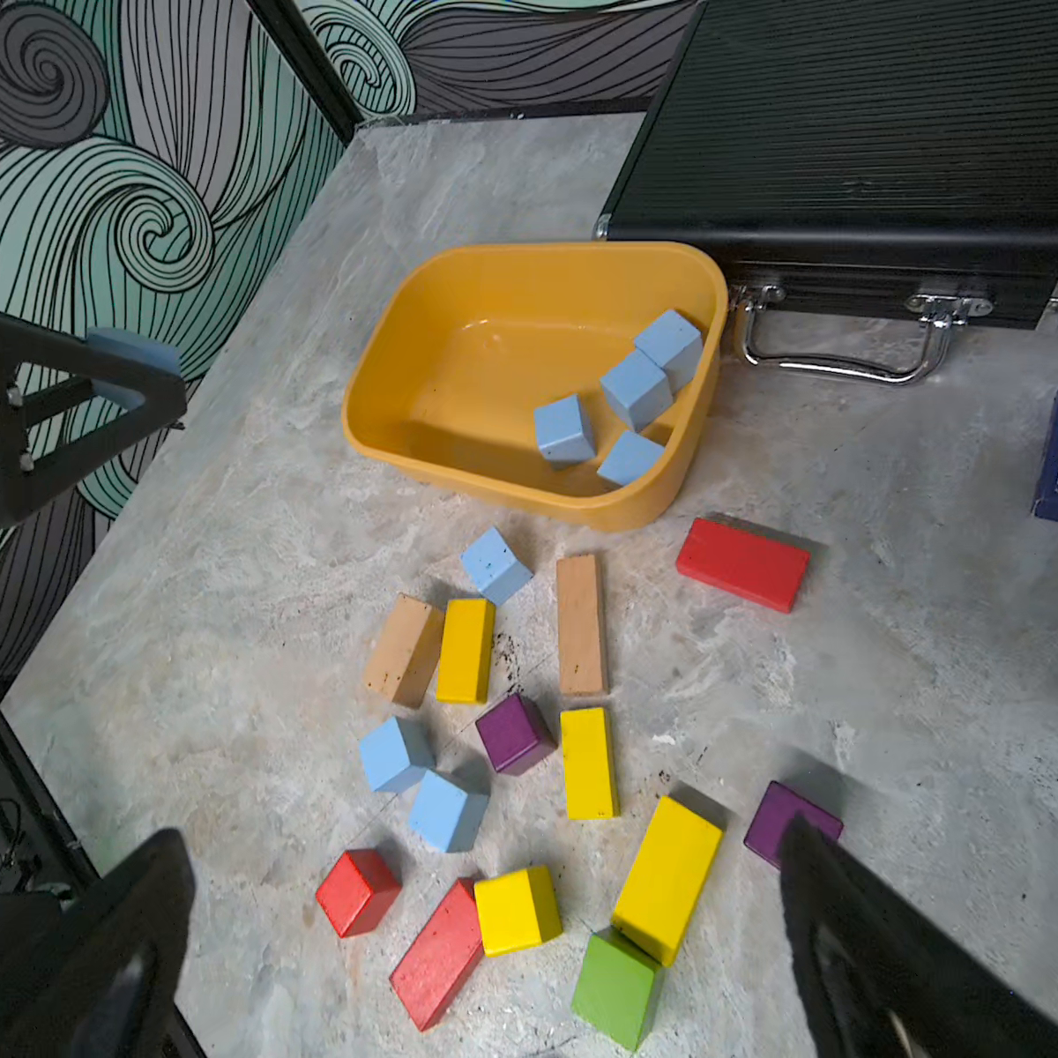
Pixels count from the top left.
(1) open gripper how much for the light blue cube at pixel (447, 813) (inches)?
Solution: Approx. 1.5 inches
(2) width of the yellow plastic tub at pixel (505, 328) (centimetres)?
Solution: Approx. 17.2 centimetres
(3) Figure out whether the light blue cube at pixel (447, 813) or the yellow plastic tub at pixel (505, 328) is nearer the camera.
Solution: The light blue cube
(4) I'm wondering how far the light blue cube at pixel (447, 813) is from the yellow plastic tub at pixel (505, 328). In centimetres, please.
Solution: Approx. 32.5 centimetres
